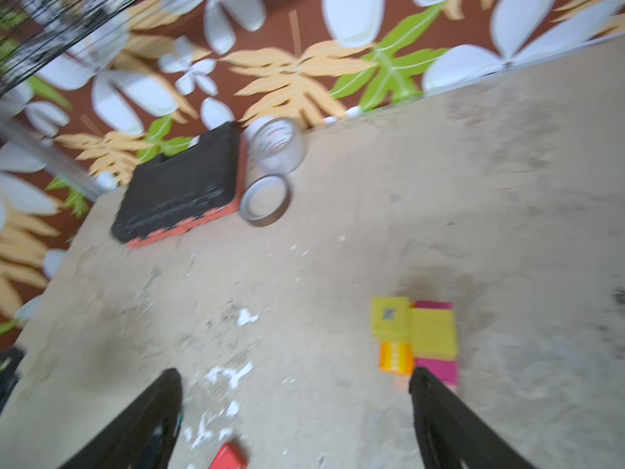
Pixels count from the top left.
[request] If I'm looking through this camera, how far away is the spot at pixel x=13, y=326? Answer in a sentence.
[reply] The camera sees the spot at pixel x=13, y=326 at a depth of 537 mm.
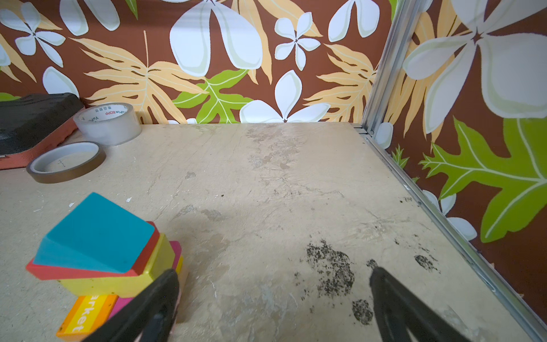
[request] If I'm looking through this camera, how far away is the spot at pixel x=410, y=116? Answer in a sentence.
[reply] The camera sees the spot at pixel x=410, y=116 at a depth of 395 mm.
